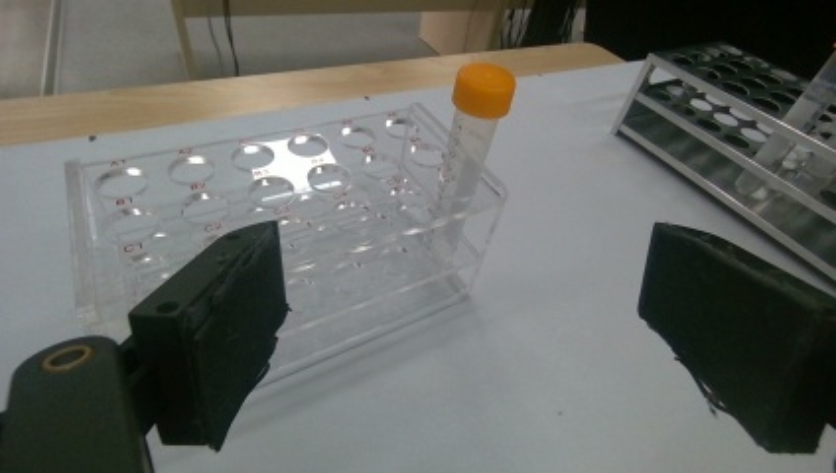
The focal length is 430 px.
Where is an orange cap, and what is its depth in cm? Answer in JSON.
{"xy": [486, 83], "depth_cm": 14.4}
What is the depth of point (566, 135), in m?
0.372
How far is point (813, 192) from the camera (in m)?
0.277
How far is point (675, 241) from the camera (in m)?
0.086
